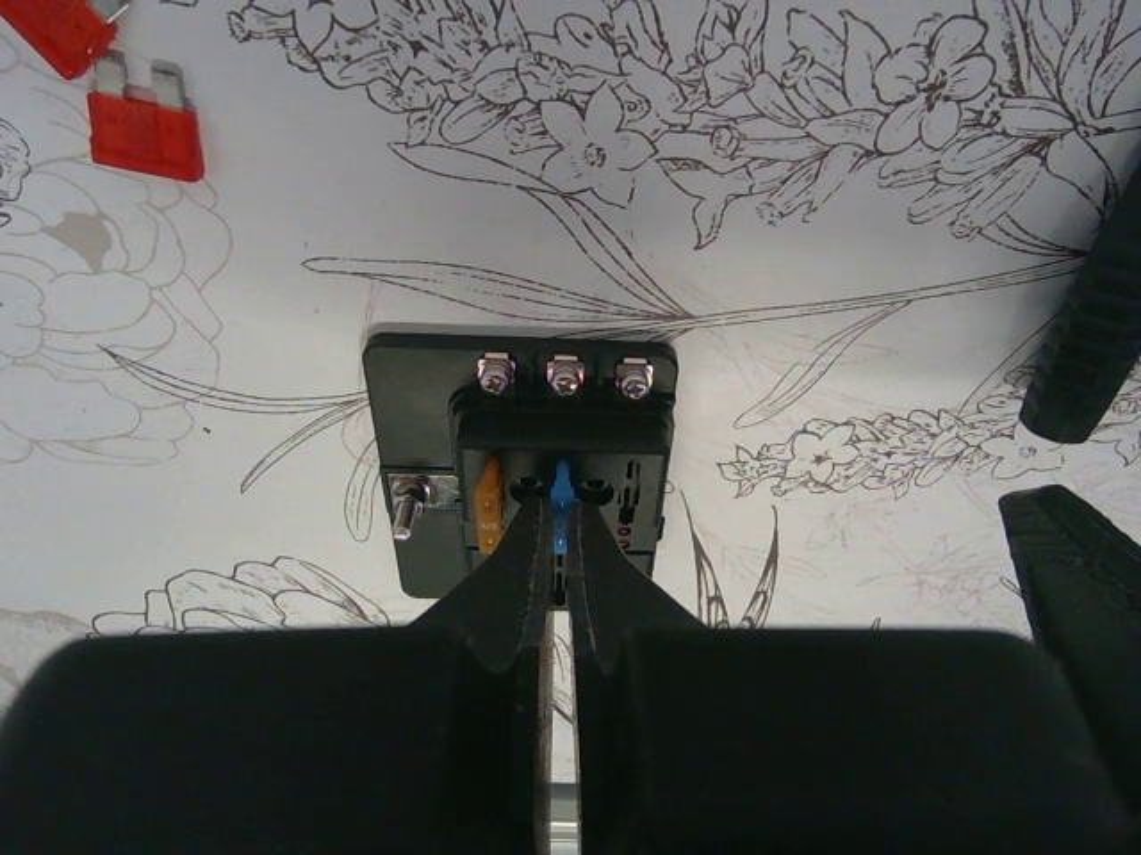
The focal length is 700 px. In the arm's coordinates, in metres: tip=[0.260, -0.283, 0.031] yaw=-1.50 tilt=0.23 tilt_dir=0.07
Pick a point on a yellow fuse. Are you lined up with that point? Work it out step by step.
Yellow fuse: pixel (489, 494)
Where the gripper would land: (543, 483)
Error right in the image ≈ -0.012 m
Error up in the image ≈ 0.000 m
Image right, in the arm's axes = (cos(yaw), sin(yaw)) = (cos(-1.50), sin(-1.50)) = (0.071, -0.997)
Image up, in the arm's axes = (-sin(yaw), cos(yaw)) = (0.997, 0.071)
Move = error right × image right + error up × image up = -0.012 × (0.071, -0.997) + 0.000 × (0.997, 0.071) = (-0.001, 0.012) m
Goal = tip + move = (0.260, -0.283) + (-0.001, 0.012) = (0.259, -0.271) m
Length of the move = √((-0.001)² + 0.012²) = 0.012 m
Lined up (within 0.02 m)? 0.012 < 0.02, so yes
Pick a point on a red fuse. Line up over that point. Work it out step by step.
Red fuse: pixel (139, 134)
Where the gripper would land: (543, 483)
Error right in the image ≈ -0.074 m
Error up in the image ≈ 0.070 m
Image right, in the arm's axes = (cos(yaw), sin(yaw)) = (cos(-1.50), sin(-1.50)) = (0.071, -0.997)
Image up, in the arm's axes = (-sin(yaw), cos(yaw)) = (0.997, 0.071)
Move = error right × image right + error up × image up = -0.074 × (0.071, -0.997) + 0.070 × (0.997, 0.071) = (0.065, 0.079) m
Goal = tip + move = (0.260, -0.283) + (0.065, 0.079) = (0.325, -0.204) m
Length of the move = √(0.065² + 0.079²) = 0.102 m
Already lined up (within 0.02 m)? 0.102 ≥ 0.02, so no
